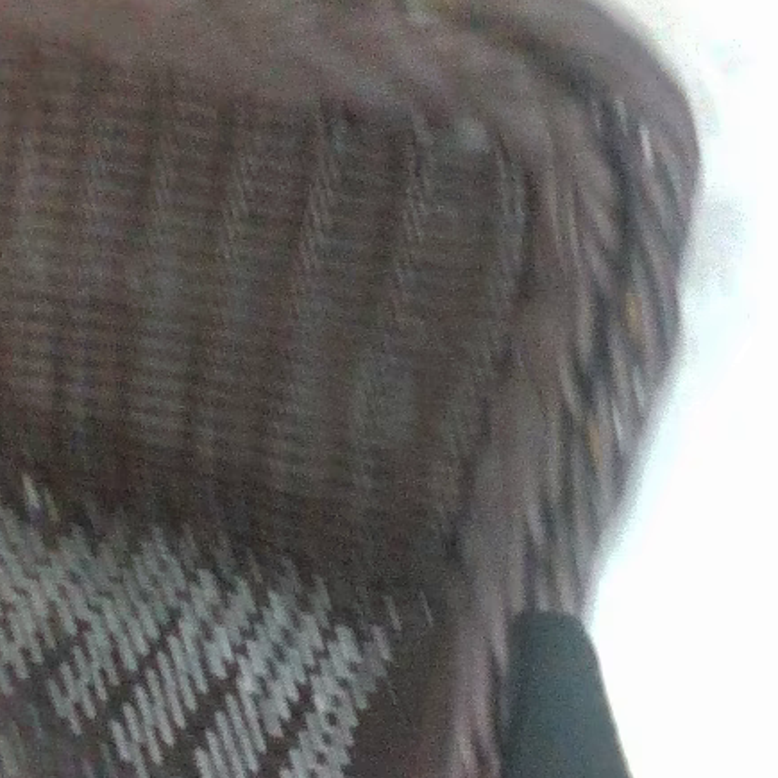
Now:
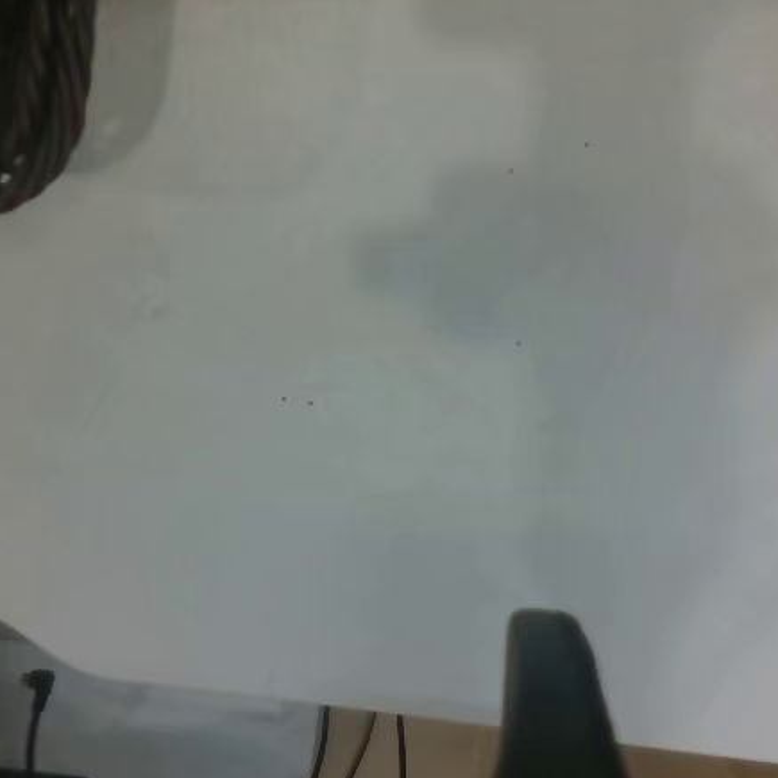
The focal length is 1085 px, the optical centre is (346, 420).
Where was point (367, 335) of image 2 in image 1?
out of view
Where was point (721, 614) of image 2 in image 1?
out of view
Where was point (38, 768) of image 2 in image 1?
out of view
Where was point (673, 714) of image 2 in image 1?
out of view
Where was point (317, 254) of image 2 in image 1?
out of view
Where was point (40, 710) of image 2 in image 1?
out of view
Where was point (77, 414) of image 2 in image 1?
out of view
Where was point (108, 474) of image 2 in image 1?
out of view
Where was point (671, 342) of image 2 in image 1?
out of view
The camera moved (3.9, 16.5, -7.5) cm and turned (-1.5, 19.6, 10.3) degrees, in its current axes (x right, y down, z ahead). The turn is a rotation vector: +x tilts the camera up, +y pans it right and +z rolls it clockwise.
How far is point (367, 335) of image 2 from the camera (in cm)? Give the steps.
Match in image 1: out of view, so can't triangulate
Estimated depth ≈ 39.2 cm
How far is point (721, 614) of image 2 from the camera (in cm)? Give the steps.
Match in image 1: out of view, so can't triangulate
Estimated depth ≈ 42.4 cm
